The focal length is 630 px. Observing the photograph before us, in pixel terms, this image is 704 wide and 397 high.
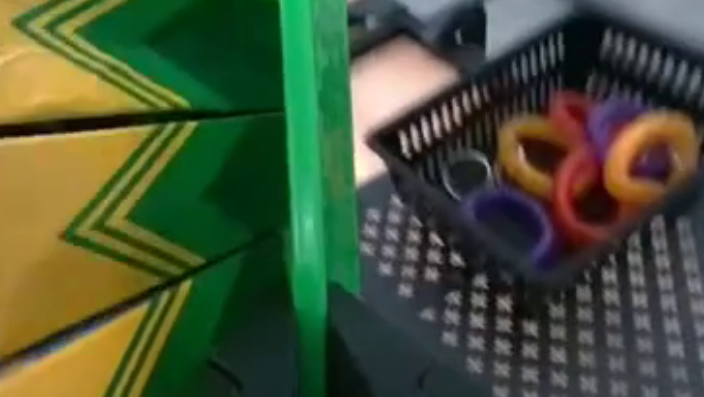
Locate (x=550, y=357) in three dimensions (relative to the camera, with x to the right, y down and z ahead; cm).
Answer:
(12.6, 10.3, 43.2)

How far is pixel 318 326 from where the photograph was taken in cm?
9.0

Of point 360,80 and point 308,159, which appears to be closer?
point 308,159

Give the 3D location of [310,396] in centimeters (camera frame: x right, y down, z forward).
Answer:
(-0.6, 2.9, 9.3)

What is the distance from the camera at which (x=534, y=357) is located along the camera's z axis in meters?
0.432

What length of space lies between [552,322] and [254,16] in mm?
361

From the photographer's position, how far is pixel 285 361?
7.4 centimetres

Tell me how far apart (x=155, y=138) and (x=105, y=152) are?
1.2 cm

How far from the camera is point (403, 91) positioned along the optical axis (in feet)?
2.157

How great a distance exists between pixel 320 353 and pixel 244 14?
3.55 inches

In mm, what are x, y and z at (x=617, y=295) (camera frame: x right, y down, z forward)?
(176, 65, 457)

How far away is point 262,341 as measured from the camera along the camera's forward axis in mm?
78

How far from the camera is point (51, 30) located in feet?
0.353

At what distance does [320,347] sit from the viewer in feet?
0.296

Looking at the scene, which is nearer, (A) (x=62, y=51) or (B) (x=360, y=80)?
(A) (x=62, y=51)

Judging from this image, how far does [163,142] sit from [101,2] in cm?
3.0

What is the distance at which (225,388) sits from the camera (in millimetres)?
66

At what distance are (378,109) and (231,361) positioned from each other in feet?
1.904

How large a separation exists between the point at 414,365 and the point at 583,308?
409mm

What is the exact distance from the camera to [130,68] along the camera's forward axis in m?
0.122
